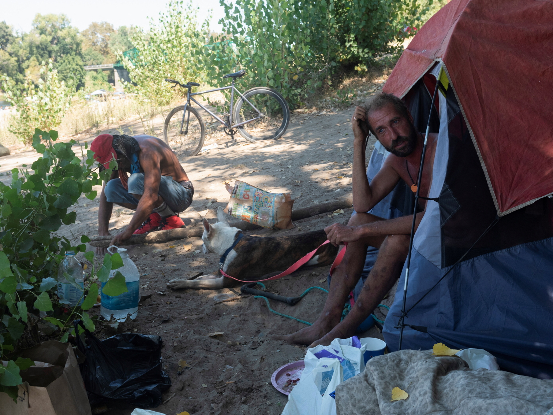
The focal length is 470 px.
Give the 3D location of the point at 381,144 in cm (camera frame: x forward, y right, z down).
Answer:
(329, 74, -44)

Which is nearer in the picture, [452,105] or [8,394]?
[8,394]

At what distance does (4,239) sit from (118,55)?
13.0 m

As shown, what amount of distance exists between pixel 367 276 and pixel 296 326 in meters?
0.54

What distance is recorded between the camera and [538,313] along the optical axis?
2.01 m

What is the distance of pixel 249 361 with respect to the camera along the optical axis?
2.65m

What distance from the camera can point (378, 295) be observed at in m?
2.59

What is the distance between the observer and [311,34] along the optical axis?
9391mm

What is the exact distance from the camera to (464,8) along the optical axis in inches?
95.7

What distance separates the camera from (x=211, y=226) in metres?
3.67

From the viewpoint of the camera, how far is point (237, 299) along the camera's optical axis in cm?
338

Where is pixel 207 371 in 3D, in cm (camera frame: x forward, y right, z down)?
(256, -36, 87)

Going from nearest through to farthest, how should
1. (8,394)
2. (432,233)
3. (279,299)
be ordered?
(8,394) < (432,233) < (279,299)

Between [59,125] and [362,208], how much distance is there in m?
11.7

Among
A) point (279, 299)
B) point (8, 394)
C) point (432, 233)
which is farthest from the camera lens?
point (279, 299)

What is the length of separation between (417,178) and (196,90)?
8.31 m

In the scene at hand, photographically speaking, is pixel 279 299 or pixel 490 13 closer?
pixel 490 13

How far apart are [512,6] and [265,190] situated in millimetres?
3329

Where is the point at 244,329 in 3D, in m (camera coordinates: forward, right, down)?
(3.02, -0.20, 0.77)

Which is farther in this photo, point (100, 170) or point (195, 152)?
point (195, 152)

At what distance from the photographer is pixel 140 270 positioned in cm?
400

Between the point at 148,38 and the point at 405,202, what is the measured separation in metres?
10.6

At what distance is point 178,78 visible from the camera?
11.6m
